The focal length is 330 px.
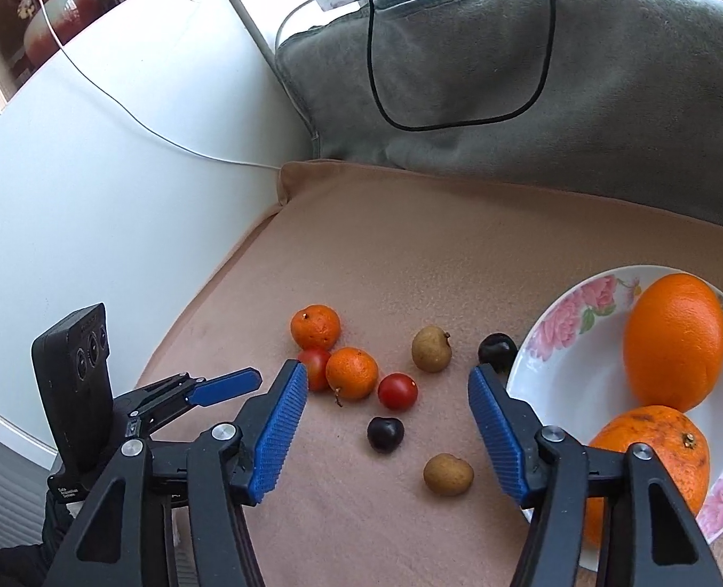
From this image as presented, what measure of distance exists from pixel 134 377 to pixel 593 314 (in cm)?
50.6

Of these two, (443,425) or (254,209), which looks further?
(254,209)

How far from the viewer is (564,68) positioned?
149mm

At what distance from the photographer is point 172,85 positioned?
28.2 cm

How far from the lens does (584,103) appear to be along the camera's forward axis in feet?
0.499

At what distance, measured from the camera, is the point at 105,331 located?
0.185 meters

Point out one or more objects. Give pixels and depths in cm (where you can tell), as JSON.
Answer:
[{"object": "small tomato", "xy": [397, 392], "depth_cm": 19.8}, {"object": "floral plate", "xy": [559, 321], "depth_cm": 16.6}, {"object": "longan", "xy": [448, 474], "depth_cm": 15.1}, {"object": "thin white cable", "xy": [140, 123]}]

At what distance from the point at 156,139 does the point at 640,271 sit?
0.472m

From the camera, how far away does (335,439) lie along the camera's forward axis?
0.699ft

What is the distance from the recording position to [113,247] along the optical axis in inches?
11.86

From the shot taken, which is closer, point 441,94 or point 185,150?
point 441,94

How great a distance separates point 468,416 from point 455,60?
255 millimetres

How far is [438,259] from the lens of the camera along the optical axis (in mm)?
268

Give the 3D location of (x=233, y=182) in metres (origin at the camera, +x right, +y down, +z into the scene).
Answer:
(-0.171, -0.145, 0.392)

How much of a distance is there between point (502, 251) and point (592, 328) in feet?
0.336

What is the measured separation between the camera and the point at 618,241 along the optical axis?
0.628 feet

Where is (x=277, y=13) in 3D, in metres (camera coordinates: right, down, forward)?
(-0.124, -0.377, 0.311)

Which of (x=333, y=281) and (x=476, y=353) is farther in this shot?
(x=333, y=281)
